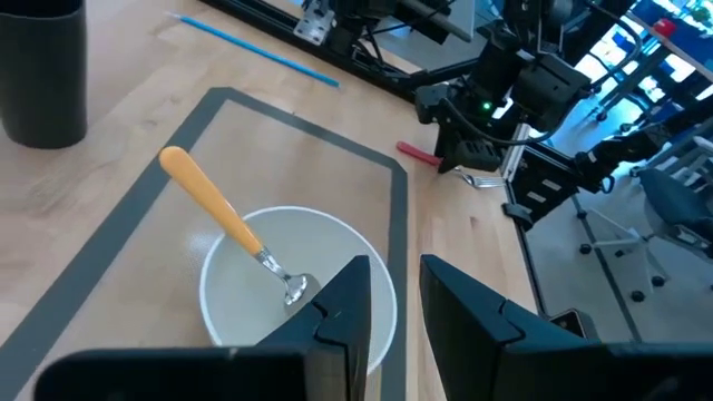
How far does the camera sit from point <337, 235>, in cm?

32.3 cm

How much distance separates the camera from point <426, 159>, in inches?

23.0 in

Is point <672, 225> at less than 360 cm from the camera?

Yes

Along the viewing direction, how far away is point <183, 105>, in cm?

43.3 cm

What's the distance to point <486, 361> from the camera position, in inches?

2.5 in

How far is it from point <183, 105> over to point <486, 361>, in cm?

46.2 cm

